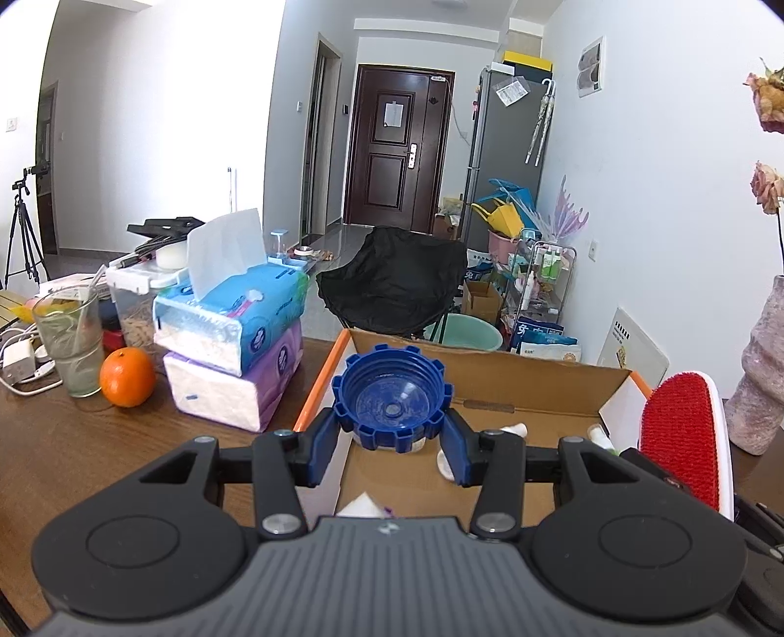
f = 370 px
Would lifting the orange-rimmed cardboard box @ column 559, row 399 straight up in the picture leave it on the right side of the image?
yes
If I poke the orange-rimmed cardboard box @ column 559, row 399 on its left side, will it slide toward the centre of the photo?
no
